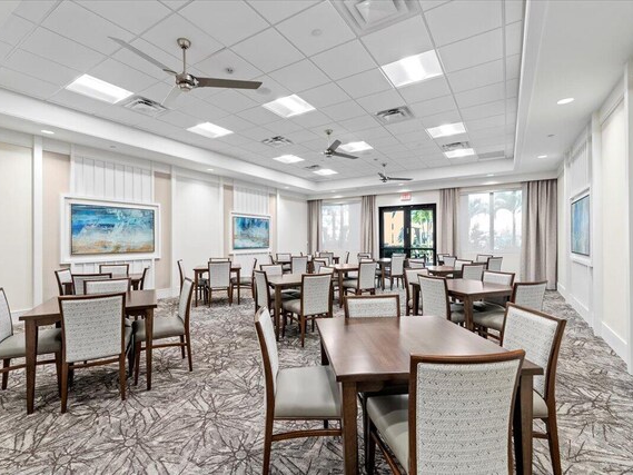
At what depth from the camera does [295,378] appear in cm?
191

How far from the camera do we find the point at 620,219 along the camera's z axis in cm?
358

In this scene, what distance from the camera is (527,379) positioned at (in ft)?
4.61

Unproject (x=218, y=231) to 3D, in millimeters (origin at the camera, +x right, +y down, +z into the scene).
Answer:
(-2550, -142, 8450)

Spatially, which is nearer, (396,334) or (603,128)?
(396,334)

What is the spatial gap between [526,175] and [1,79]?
10.2m

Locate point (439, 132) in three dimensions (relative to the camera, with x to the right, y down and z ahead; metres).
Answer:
(2.29, -1.94, 6.17)

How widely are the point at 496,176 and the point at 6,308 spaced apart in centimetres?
963

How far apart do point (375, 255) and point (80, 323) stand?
9.40 metres

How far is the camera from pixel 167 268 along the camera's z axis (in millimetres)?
7295

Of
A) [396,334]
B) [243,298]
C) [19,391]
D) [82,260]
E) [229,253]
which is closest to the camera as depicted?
[396,334]

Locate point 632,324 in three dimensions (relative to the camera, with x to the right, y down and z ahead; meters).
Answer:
(2.93, 0.81, 3.13)

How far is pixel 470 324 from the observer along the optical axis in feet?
10.6

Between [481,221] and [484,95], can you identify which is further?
[481,221]

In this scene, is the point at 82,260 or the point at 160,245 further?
the point at 160,245

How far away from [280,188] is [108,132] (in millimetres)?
5597

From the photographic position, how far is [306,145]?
679 centimetres

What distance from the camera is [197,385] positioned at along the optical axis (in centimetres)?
286

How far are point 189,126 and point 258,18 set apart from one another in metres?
3.25

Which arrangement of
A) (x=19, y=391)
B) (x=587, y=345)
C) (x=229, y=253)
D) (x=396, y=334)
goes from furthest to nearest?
(x=229, y=253), (x=587, y=345), (x=19, y=391), (x=396, y=334)

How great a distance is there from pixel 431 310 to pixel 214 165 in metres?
5.69

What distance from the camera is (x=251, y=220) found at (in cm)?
945

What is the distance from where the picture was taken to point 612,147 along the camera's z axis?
12.8 ft
